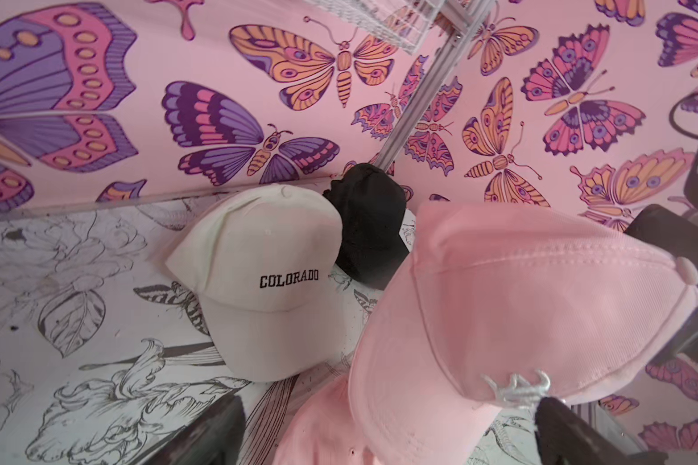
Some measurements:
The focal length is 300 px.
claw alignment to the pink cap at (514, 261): Right: 6.6cm, then up: 0.7cm
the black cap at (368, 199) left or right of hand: Left
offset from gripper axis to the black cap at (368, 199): Left: 3.8cm, then down: 7.7cm
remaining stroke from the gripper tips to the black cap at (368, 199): 41.3cm
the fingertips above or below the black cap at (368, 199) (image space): Below
